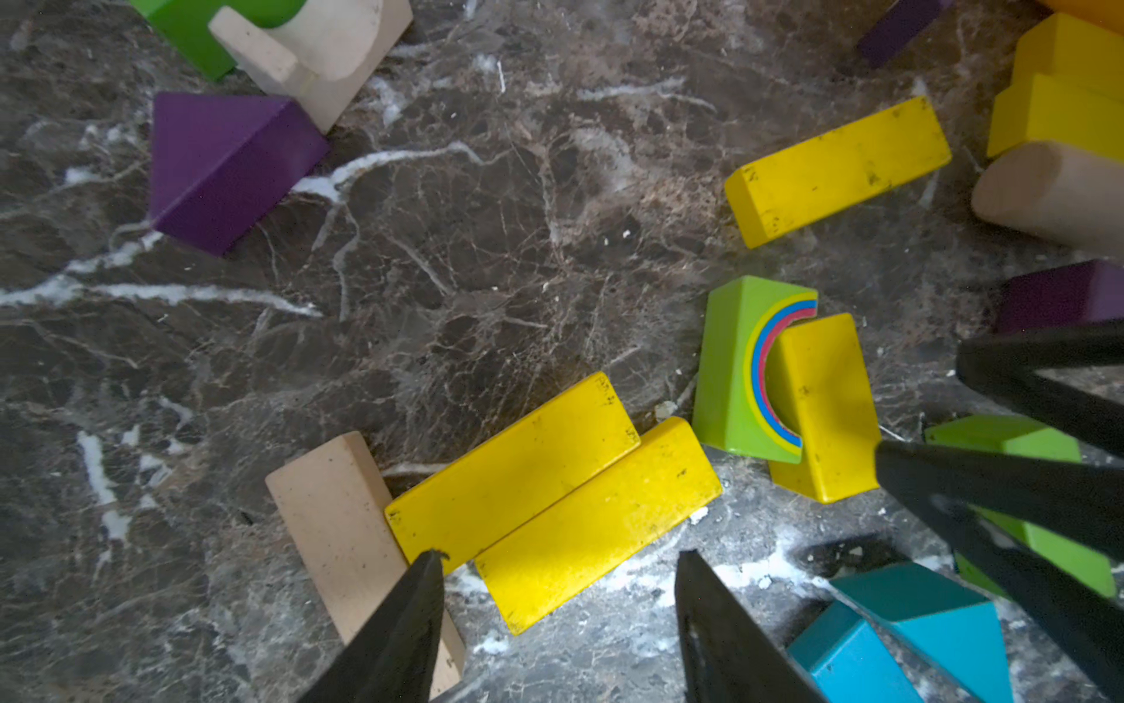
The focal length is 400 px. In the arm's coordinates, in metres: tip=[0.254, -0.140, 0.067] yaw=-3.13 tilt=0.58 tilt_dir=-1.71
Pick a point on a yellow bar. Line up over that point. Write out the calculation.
Yellow bar: pixel (614, 516)
Going straight down, the gripper lands at: (545, 514)
Error right in the picture ≈ 0.025 m
Error up in the picture ≈ -0.001 m
Picture right, in the arm's axes = (cos(yaw), sin(yaw)) = (cos(-3.13), sin(-3.13)) = (-1.000, -0.012)
Picture up, in the arm's axes = (-sin(yaw), cos(yaw)) = (0.012, -1.000)
Move = error right × picture right + error up × picture up = 0.025 × (-1.000, -0.012) + (-0.001) × (0.012, -1.000) = (-0.025, 0.001) m
New position = tip + move = (0.254, -0.140) + (-0.025, 0.001) = (0.229, -0.139) m
Distance to move = √((-0.025)² + 0.001²) = 0.025 m
Lined up already (within 0.02 m)? 0.025 ≥ 0.02, so no
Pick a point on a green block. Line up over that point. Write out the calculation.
Green block: pixel (755, 306)
Going straight down, the gripper lands at: (545, 514)
Error right in the picture ≈ 0.073 m
Error up in the picture ≈ 0.068 m
Picture right, in the arm's axes = (cos(yaw), sin(yaw)) = (cos(-3.13), sin(-3.13)) = (-1.000, -0.012)
Picture up, in the arm's axes = (-sin(yaw), cos(yaw)) = (0.012, -1.000)
Move = error right × picture right + error up × picture up = 0.073 × (-1.000, -0.012) + 0.068 × (0.012, -1.000) = (-0.072, -0.069) m
New position = tip + move = (0.254, -0.140) + (-0.072, -0.069) = (0.182, -0.209) m
Distance to move = √((-0.072)² + (-0.069)²) = 0.100 m
Lined up already (within 0.02 m)? 0.100 ≥ 0.02, so no
